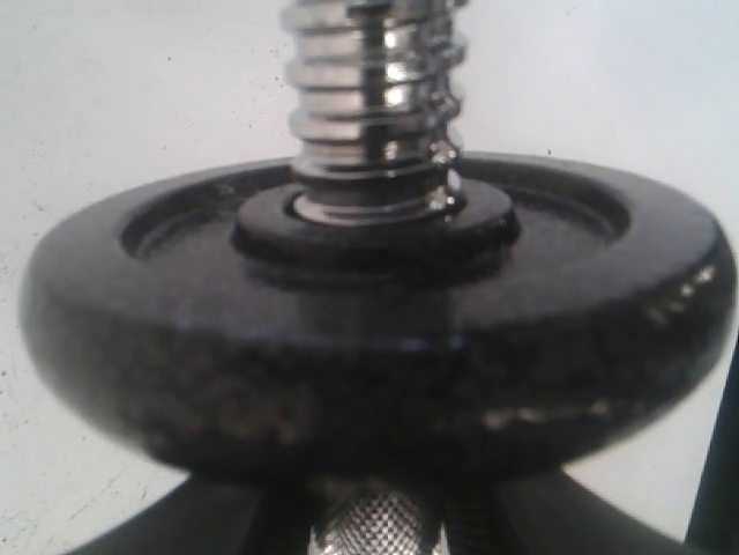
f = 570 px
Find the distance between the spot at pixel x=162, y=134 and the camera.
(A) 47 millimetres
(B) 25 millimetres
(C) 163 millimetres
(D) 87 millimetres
C
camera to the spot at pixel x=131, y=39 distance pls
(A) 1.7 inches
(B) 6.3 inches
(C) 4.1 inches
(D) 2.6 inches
B
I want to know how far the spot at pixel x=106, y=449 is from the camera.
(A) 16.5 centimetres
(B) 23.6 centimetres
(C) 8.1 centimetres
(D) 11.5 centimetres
A
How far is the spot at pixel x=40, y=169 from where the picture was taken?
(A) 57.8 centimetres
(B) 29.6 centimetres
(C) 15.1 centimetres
C
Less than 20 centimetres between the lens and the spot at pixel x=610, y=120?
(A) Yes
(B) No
B
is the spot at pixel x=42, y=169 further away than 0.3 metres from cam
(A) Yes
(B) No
B
